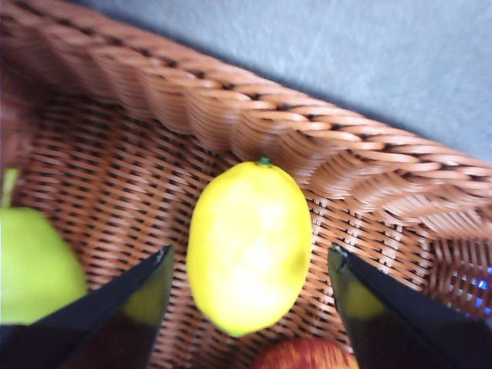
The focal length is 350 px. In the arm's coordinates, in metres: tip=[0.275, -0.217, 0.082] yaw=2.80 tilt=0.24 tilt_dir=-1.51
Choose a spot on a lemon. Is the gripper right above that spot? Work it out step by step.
Lemon: at (247, 247)
Where the gripper would land: (253, 248)
Offset right in the image ≈ -0.002 m
Offset up in the image ≈ 0.000 m
Image right, in the arm's axes = (cos(yaw), sin(yaw)) = (cos(2.80), sin(2.80)) = (-0.942, 0.335)
Image up, in the arm's axes = (-sin(yaw), cos(yaw)) = (-0.335, -0.942)
Move = offset right × image right + offset up × image up = -0.002 × (-0.942, 0.335) + 0.000 × (-0.335, -0.942) = (0.002, -0.001) m
New position = tip + move = (0.275, -0.217) + (0.002, -0.001) = (0.277, -0.218) m
Length of the move = √(0.002² + (-0.001)²) = 0.002 m
Lined up (within 0.02 m)? 0.002 < 0.02, so yes
